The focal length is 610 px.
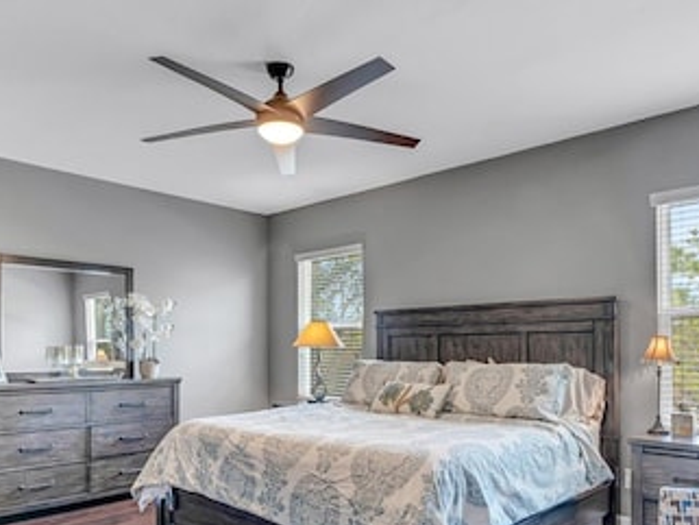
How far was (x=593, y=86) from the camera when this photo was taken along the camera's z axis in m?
3.45

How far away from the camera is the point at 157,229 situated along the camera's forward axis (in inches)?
219

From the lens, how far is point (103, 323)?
506cm

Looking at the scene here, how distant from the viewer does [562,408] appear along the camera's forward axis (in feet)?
12.0

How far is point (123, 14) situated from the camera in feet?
8.87

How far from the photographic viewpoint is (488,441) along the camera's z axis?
283 cm

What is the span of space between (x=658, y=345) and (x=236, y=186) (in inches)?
140

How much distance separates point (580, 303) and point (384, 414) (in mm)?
1486

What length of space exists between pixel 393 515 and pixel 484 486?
46 centimetres

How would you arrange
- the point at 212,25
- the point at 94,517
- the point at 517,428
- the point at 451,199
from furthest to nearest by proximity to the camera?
the point at 451,199 → the point at 94,517 → the point at 517,428 → the point at 212,25

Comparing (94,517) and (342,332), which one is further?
(342,332)

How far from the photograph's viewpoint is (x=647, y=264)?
150 inches

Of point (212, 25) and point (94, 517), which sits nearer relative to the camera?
point (212, 25)

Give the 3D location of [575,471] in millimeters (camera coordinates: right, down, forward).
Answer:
(1262, 1172, 3274)

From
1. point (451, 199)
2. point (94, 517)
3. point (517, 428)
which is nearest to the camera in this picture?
point (517, 428)

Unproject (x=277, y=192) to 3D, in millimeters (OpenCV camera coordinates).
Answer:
(-649, -594, 5640)

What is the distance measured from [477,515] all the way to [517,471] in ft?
1.43

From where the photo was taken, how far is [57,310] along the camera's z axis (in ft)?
15.9

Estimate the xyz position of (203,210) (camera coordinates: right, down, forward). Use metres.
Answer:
(-1.39, -0.46, 5.94)

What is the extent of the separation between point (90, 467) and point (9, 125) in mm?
2456

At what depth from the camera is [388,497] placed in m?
2.37

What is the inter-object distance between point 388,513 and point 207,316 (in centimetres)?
385

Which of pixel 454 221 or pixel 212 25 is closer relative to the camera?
pixel 212 25
